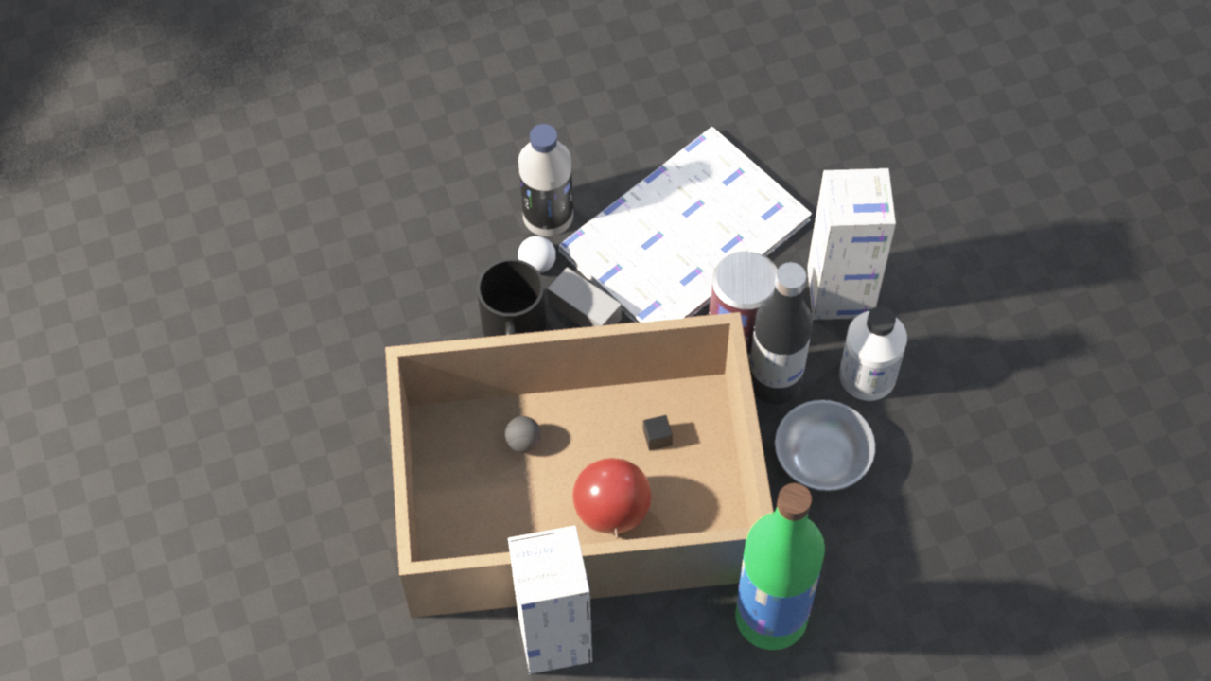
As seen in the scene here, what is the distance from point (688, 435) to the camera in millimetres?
2098

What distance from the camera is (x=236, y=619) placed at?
200.2 cm

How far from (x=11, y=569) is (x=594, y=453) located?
63.6 cm

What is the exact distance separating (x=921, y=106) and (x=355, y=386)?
0.766m

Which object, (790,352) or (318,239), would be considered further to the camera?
(318,239)

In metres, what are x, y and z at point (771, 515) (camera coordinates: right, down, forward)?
(0.158, 0.167, 1.816)

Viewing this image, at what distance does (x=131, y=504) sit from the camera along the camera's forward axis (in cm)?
206.6

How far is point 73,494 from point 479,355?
0.471 m

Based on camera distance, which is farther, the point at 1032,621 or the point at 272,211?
the point at 272,211

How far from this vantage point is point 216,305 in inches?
86.03

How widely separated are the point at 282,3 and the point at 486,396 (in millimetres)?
624

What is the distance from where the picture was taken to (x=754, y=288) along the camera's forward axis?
2.065m

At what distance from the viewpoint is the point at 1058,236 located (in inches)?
87.51

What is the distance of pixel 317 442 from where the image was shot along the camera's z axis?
2.101 metres

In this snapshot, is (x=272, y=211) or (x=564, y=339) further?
(x=272, y=211)

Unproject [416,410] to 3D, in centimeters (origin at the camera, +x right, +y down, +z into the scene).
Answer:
(-21.0, 7.7, 211.6)

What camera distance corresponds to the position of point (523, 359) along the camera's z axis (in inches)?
80.85
